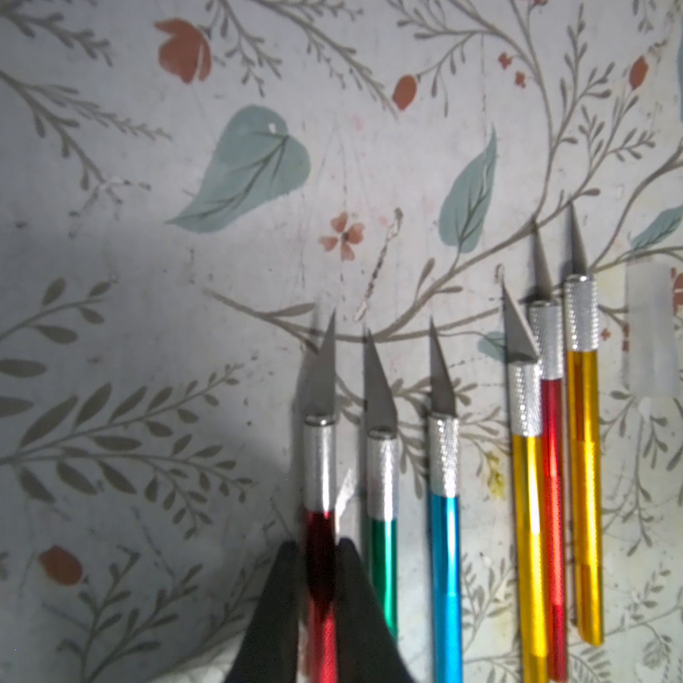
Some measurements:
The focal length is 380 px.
Prompt: What planar move lines the claw up with the green knife at pixel column 382, row 531, no forward motion? (Unit: metres)
Response: About 0.017 metres to the right and 0.004 metres up.

Prompt: pointing line of jaws within 0.05 metres of the red knife at pixel column 319, row 461
Yes or no?
Response: Yes

Prompt: The red knife at pixel column 319, row 461 — how far ahead of the fingertips along the approach axis? (Unit: metres)
Response: Looks like 0.008 metres.

